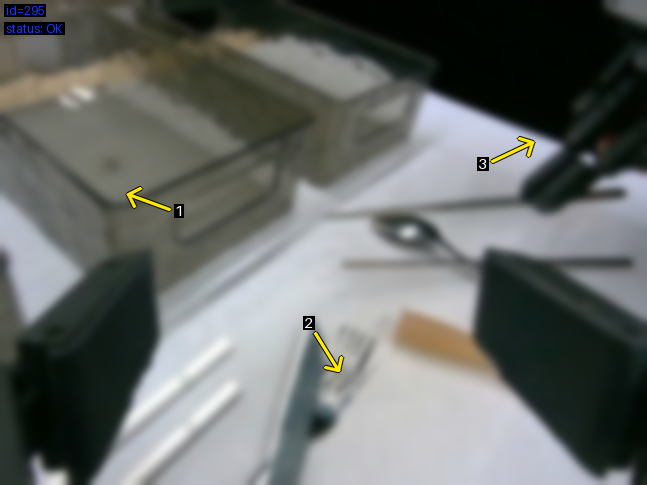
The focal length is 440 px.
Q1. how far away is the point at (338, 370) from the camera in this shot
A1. approx. 0.237 meters

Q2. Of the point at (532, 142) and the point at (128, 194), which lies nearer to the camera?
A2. the point at (128, 194)

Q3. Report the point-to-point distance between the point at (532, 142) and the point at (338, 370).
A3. approx. 0.389 meters

